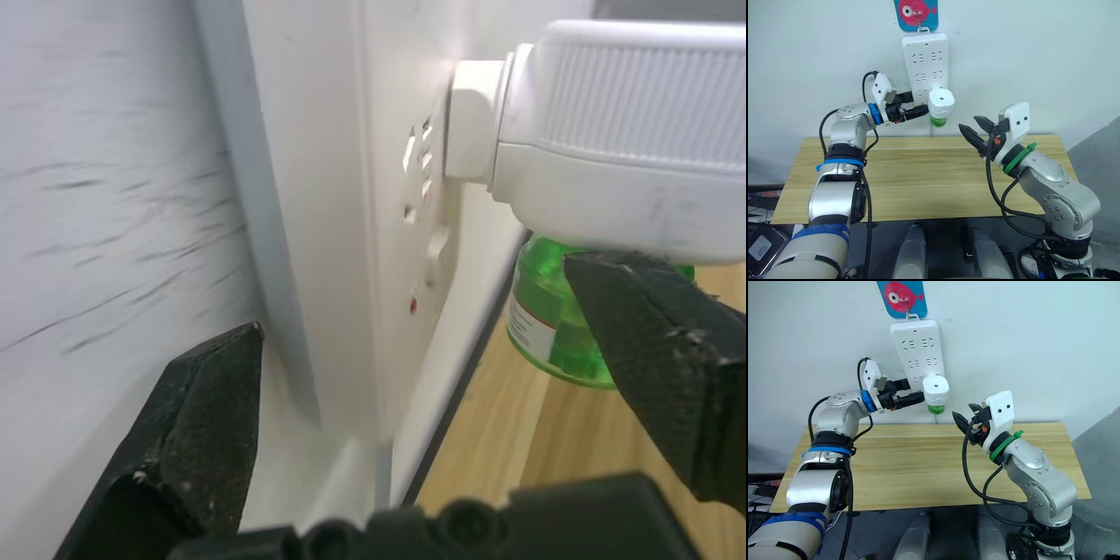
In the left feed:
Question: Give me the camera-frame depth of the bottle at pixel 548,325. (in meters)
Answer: about 0.125 m

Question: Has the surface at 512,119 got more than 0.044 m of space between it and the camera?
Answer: yes

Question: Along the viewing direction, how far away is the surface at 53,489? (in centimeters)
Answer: about 8.0 cm

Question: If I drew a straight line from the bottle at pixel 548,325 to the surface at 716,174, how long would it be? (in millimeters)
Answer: about 56 mm

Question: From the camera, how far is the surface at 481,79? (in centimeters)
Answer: about 9.9 cm

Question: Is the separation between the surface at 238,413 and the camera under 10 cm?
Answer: yes

